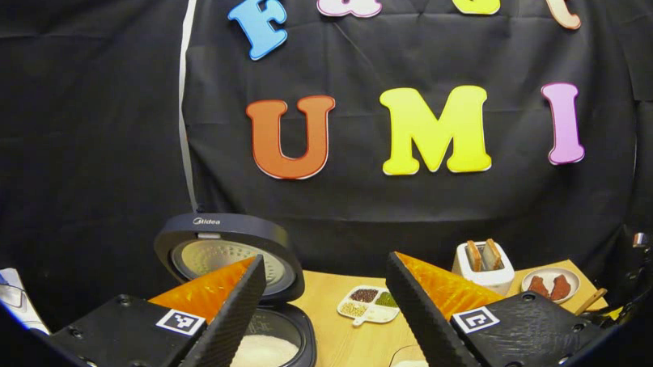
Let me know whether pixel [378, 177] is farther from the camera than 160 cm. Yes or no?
no
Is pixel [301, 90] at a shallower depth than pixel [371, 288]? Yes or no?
no
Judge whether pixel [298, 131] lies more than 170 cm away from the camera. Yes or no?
no
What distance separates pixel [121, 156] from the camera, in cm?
roughly 68.3 cm
